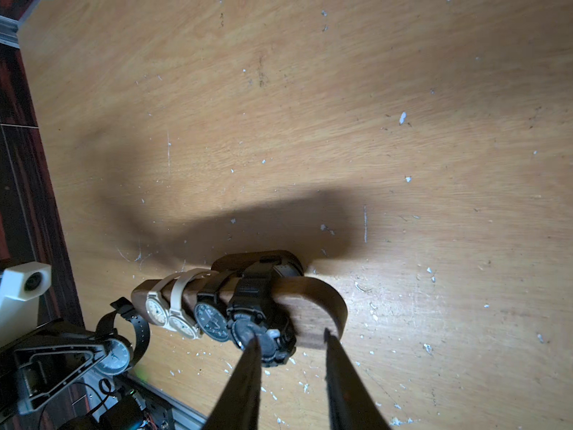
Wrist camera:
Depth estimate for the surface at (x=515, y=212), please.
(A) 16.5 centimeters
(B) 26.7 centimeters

(A)

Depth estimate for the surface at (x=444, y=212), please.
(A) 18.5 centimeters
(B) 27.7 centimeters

(A)

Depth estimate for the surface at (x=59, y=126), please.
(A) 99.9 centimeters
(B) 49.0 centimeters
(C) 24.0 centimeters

(B)

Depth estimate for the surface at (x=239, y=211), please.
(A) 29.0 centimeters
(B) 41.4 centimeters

(A)

